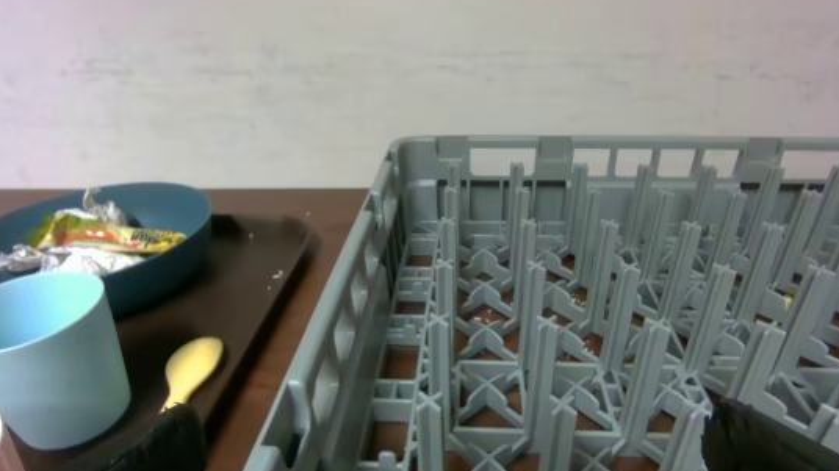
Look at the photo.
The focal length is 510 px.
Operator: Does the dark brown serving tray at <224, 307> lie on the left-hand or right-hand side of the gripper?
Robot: The dark brown serving tray at <224, 307>? left.
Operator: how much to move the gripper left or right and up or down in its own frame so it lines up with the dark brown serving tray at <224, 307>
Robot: You'd move 180 millimetres to the left and 133 millimetres down.
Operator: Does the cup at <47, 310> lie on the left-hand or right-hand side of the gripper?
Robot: The cup at <47, 310>? left.
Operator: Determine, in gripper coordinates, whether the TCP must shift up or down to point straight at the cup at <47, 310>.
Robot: For pointing at the cup at <47, 310>, the required vertical shift in the tool frame is down.
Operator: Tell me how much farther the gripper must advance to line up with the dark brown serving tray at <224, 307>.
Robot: 284 millimetres from the fingertips.
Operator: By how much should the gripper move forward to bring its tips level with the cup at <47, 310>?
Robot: Close to 188 millimetres.
